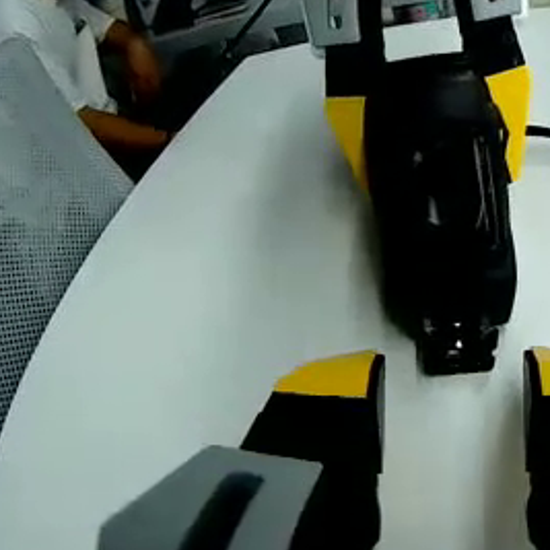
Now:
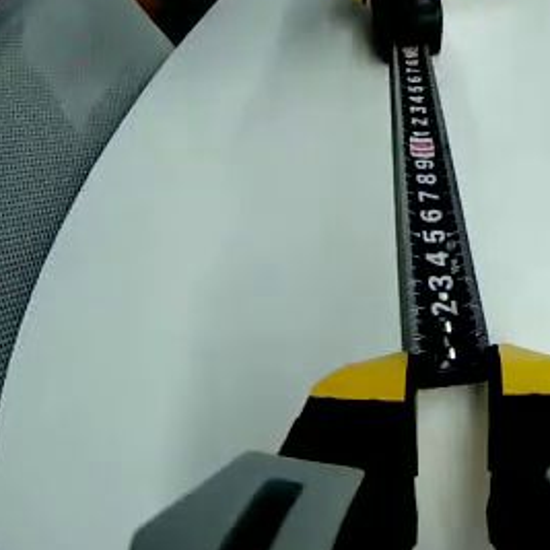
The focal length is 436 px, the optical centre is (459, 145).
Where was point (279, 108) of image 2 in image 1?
[239, 394]
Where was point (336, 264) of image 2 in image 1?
out of view
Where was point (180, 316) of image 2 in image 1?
out of view
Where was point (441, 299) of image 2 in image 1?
out of view
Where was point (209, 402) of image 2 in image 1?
out of view
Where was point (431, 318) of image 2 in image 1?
out of view
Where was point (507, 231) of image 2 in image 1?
out of view
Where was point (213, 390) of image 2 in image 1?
out of view
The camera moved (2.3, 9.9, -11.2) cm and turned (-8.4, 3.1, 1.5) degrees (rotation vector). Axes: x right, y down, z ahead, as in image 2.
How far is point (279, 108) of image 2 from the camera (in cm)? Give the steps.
Match in image 1: (239, 394)
Lens distortion: too large to triangulate
Depth by eye ≈ 24.9 cm
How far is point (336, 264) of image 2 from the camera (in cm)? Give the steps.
Match in image 1: out of view, so can't triangulate
Depth by eye ≈ 16.0 cm
